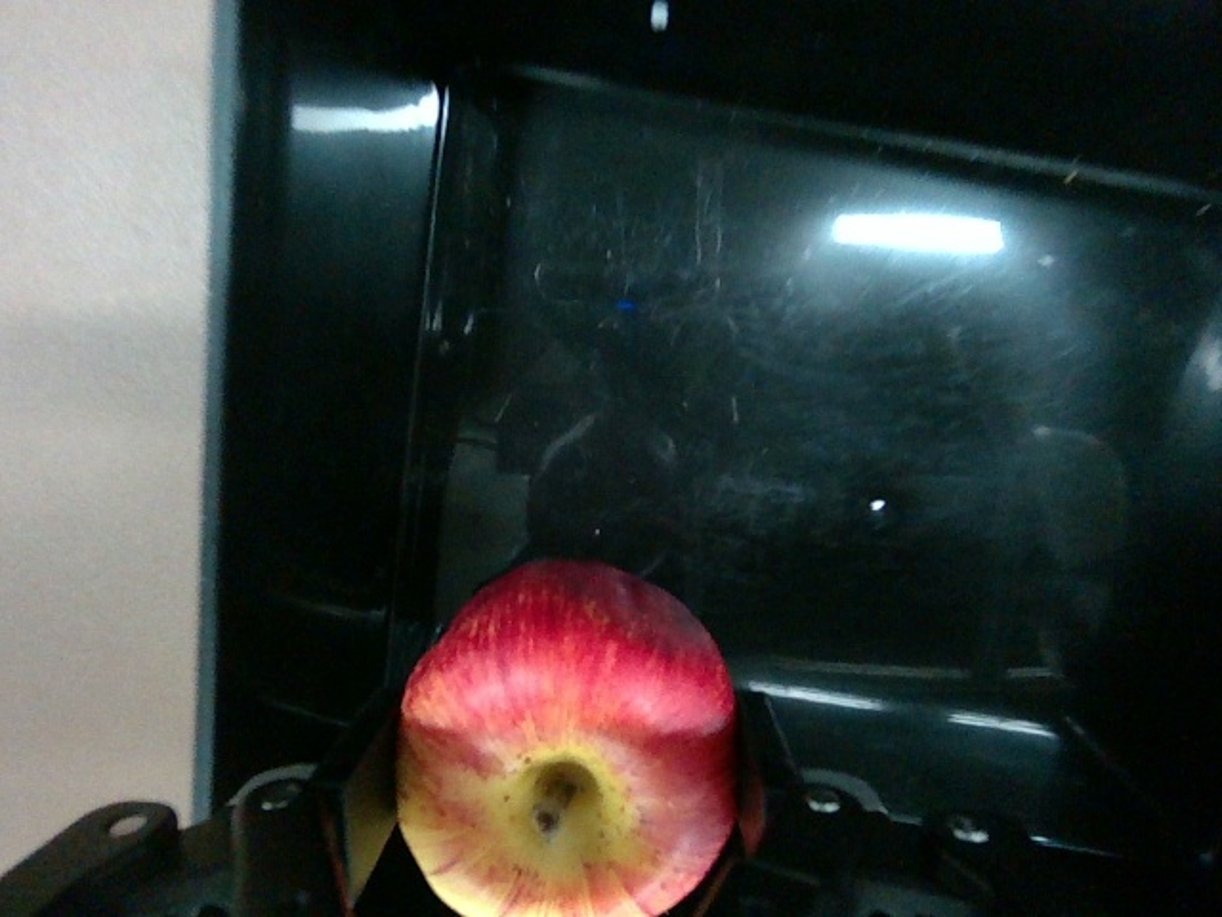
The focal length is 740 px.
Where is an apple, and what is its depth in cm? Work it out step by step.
Location: (566, 734)
Opposite edges: (400, 738), (734, 738)
Apparent size = 734 - 400 = 334 px
Actual size ~ 6.1 cm
Distance = focal length * actual size / apparent size = 740 * 6.1 / 334 = 13.5 cm
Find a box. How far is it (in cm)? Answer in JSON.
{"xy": [325, 383], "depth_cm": 16.7}
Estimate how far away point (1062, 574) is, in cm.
23.4
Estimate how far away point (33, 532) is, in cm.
24.5
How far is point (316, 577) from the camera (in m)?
0.180
